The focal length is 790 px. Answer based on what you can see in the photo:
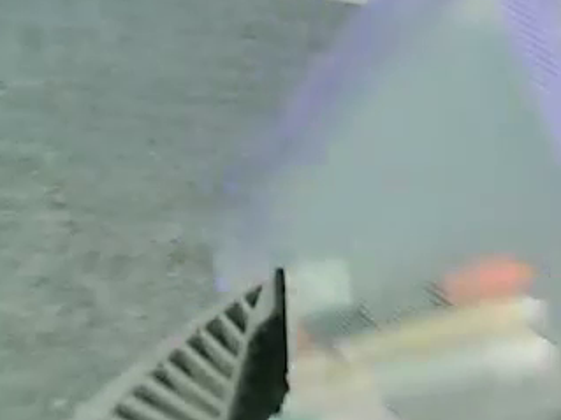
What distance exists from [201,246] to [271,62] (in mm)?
145

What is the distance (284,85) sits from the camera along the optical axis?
0.487m

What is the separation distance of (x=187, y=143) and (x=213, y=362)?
1.116ft

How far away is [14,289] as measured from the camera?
37.2 centimetres

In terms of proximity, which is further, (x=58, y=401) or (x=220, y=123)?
(x=220, y=123)

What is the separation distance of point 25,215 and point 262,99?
6.07 inches

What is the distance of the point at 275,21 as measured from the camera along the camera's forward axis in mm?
518

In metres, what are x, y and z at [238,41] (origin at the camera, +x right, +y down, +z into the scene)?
(-0.027, -0.106, 0.499)

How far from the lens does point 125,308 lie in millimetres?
380

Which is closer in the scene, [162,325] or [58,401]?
[58,401]

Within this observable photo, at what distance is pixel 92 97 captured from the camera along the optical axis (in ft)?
1.457

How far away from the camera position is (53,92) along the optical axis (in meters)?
0.439

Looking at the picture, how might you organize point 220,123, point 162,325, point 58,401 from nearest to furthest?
1. point 58,401
2. point 162,325
3. point 220,123

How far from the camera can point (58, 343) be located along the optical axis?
14.28 inches

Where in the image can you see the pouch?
(495, 148)

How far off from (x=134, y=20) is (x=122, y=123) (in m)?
0.082

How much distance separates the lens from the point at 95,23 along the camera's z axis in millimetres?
476

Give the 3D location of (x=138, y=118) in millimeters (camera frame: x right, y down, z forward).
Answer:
(-78, -51, 444)
